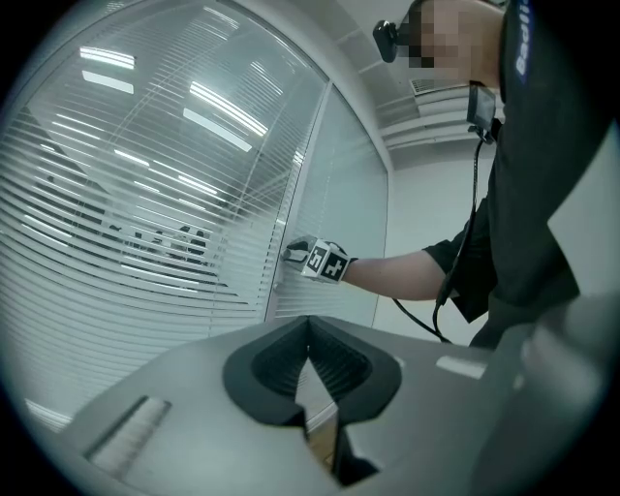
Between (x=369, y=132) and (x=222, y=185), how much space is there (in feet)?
4.049

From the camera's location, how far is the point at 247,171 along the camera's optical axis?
383mm

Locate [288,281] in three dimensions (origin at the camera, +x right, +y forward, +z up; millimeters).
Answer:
(-75, 482, -115)

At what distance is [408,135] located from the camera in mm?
1300

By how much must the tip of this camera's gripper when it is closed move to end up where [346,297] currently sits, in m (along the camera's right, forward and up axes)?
(0.183, 0.637, -0.218)

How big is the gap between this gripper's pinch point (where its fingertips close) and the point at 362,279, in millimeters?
233

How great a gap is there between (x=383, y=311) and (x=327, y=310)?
0.718 meters

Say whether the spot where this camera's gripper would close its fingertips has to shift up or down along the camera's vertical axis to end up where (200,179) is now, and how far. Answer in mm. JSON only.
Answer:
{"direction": "up", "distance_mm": 221}

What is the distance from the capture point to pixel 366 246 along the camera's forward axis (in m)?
0.909

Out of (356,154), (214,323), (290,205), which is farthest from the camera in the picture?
(356,154)

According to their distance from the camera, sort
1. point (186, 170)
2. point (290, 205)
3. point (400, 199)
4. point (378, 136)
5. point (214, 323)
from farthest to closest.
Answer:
point (400, 199) → point (378, 136) → point (290, 205) → point (214, 323) → point (186, 170)

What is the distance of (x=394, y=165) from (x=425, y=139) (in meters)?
0.508

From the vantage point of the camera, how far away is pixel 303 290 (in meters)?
0.530

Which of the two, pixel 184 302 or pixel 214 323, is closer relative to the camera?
pixel 184 302

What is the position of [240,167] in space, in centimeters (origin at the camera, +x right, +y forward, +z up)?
(-20.1, 36.7, 23.1)

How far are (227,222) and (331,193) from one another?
47.2 centimetres

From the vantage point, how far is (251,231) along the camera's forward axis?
0.402 meters

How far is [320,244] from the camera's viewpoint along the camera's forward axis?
1.048 feet

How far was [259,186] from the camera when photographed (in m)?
0.414

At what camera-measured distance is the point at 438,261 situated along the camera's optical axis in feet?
0.780

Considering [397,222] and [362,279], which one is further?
[397,222]

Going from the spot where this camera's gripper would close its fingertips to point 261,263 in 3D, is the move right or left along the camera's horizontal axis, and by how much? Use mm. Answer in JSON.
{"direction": "left", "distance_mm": 156}

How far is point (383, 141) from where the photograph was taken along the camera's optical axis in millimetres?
1282

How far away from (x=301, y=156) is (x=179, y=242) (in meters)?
0.499

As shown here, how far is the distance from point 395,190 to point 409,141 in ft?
2.261

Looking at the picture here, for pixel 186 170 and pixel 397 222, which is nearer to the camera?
pixel 186 170

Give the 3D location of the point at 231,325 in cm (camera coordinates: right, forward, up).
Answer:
(-22.4, 35.4, -22.3)
